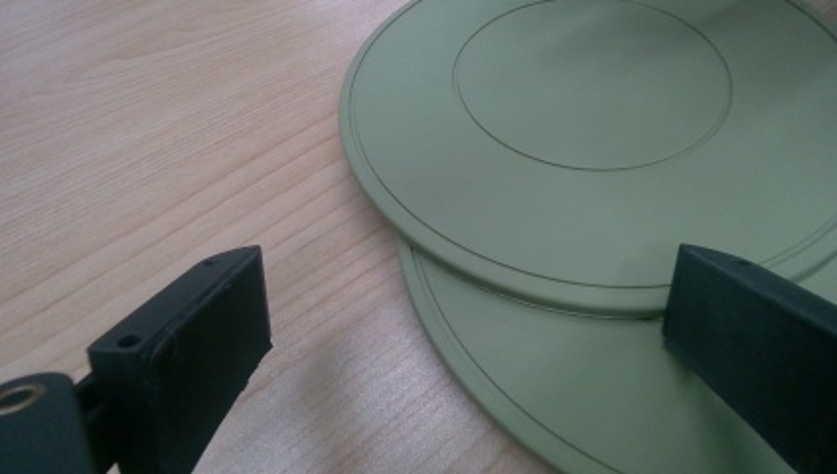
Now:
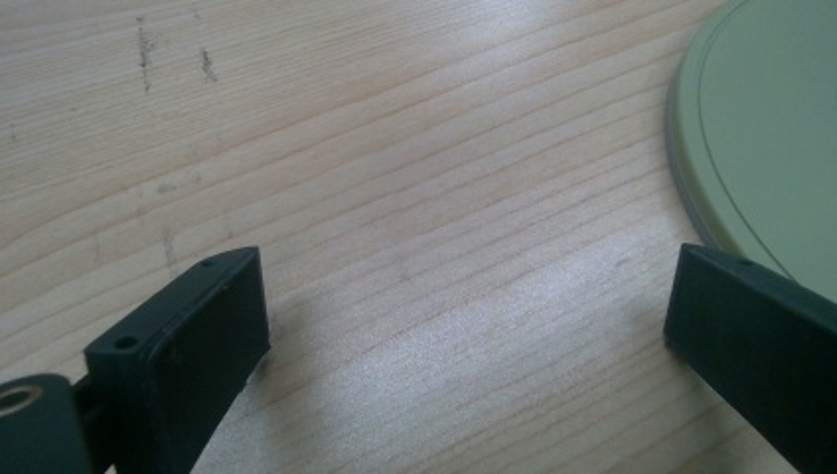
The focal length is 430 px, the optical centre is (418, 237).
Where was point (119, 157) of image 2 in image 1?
out of view
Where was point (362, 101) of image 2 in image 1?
[133, 234]
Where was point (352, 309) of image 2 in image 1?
hidden
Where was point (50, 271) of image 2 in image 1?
out of view
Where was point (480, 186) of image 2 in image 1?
hidden
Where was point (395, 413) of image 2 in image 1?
out of view
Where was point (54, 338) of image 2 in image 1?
out of view
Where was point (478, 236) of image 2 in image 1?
hidden
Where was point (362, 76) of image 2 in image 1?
[135, 207]
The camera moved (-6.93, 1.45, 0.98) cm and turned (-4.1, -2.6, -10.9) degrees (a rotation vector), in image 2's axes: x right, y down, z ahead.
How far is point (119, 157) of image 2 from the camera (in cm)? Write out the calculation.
In image 1: out of view, so can't triangulate
Depth by eye ≈ 13.2 cm
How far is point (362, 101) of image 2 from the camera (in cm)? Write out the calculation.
In image 1: (133, 234)
Lens distortion: small
Without the rotation = (133, 234) rotated by (4.1, 2.6, 10.9) degrees = (167, 153)
Disparity in x = 167 - 362 = -195 px
Pixels from centre = 167 - 418 = -251 px
Depth = (focal length × move right - pixels from centre × move ahead) / disparity = (430 × (-6.93) - (-251) × 0.98) / (-195) = (-2979.9 - (-245.98)) / (-195) = -2733.92 / (-195) = 14.0 cm
